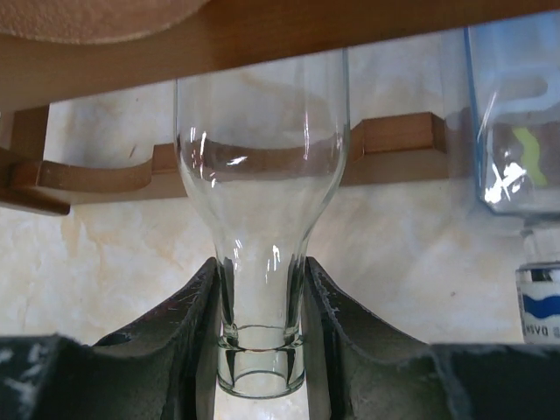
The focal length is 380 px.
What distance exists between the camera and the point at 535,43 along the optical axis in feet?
0.300

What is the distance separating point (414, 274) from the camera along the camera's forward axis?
17.2 cm

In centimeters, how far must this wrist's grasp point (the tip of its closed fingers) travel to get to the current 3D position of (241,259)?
3.2

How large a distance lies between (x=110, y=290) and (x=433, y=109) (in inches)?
7.95

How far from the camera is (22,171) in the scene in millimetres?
201

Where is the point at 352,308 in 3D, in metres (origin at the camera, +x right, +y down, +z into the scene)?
(0.018, 0.024, 0.093)

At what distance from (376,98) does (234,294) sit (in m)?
0.128

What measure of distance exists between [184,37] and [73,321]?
210 millimetres

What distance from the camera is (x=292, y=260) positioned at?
122 mm

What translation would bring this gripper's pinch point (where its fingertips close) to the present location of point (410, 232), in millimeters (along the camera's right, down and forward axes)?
(67, -11, 27)

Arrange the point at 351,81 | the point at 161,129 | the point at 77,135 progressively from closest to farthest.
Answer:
the point at 351,81, the point at 161,129, the point at 77,135

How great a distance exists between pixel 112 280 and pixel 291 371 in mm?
144

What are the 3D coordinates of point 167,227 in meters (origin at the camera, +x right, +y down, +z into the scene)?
(-0.064, 0.010, 0.216)

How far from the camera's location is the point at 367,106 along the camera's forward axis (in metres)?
0.193

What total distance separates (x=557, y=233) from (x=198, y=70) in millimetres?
97

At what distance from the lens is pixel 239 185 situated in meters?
0.113

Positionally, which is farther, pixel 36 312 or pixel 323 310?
pixel 36 312

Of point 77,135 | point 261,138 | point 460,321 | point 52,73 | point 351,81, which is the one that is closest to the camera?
point 52,73

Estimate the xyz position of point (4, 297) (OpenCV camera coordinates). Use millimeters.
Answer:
(-181, 58, 244)

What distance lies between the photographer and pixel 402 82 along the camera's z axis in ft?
0.622

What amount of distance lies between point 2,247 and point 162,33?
0.252m

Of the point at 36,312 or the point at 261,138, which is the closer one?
the point at 261,138

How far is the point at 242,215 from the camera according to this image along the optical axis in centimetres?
11.6

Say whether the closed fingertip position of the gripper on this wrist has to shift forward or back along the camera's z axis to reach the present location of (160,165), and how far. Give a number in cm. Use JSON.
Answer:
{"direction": "forward", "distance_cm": 2.5}

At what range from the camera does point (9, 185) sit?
0.661 ft

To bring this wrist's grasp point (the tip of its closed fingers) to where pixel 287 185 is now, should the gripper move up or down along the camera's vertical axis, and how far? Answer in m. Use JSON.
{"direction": "up", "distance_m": 0.029}

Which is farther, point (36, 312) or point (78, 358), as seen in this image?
point (36, 312)
